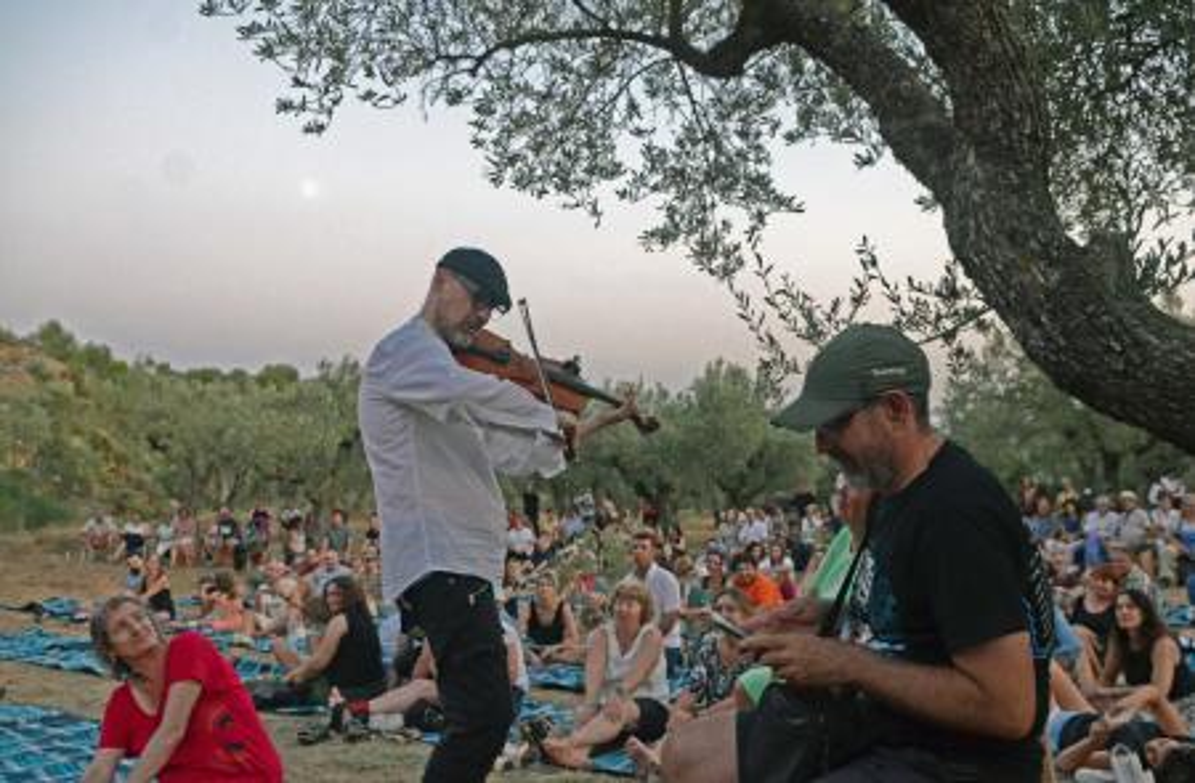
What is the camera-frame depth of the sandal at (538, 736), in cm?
878.9
